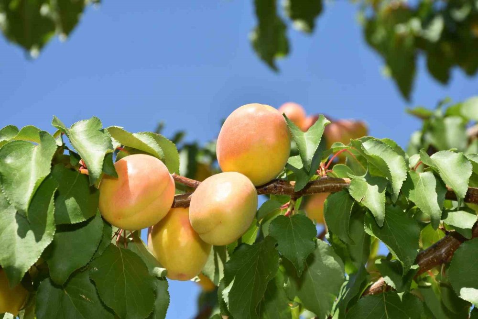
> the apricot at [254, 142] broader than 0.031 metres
Yes
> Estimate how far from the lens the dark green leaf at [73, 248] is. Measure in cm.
Approximately 49.9 centimetres
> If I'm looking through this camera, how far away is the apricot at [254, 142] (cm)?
Approximately 53.5 centimetres
